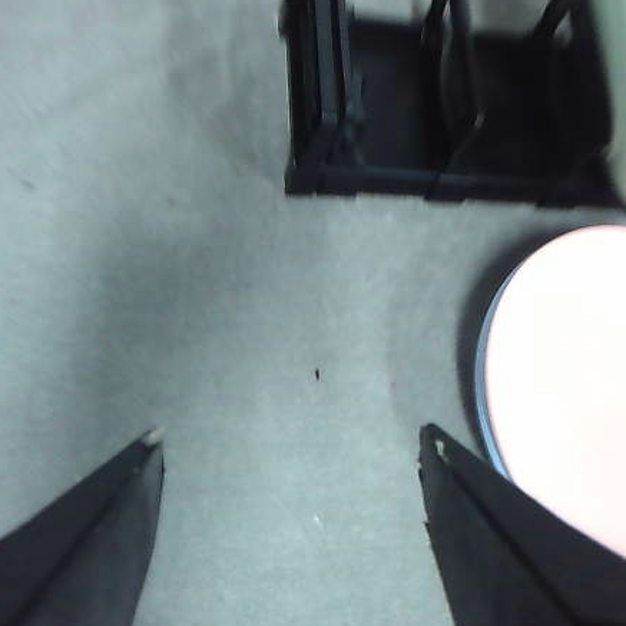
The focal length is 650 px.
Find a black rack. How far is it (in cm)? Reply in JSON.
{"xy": [433, 108], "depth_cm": 39.7}
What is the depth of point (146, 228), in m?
0.349
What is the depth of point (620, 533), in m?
0.351
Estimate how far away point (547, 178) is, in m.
0.389
